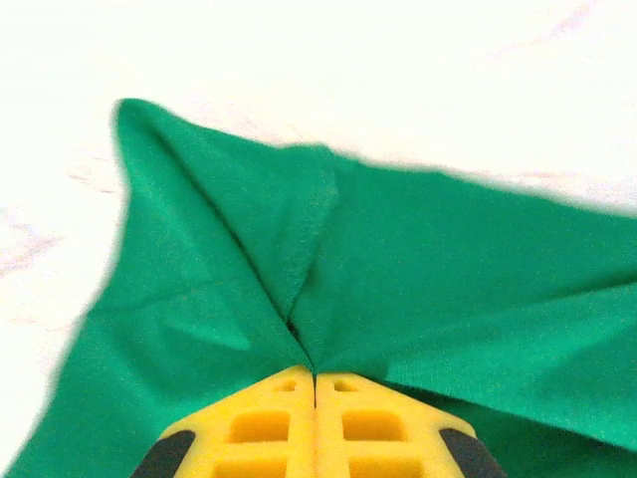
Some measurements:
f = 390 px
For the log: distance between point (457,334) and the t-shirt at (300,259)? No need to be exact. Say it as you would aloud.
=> Six centimetres
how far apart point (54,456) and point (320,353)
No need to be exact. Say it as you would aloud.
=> Eleven centimetres
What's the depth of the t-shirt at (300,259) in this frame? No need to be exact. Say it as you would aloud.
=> Fourteen centimetres
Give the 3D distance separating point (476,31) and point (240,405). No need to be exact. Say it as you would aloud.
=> Sixteen centimetres
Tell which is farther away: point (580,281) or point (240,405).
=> Point (580,281)
